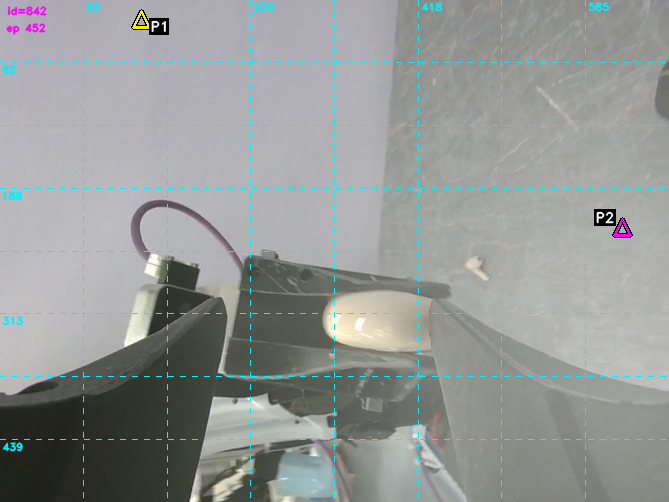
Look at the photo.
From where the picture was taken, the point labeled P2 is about 29.9 centimetres away.
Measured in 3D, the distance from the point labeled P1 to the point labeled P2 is 70.9 centimetres.
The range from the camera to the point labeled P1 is 63.8 centimetres.
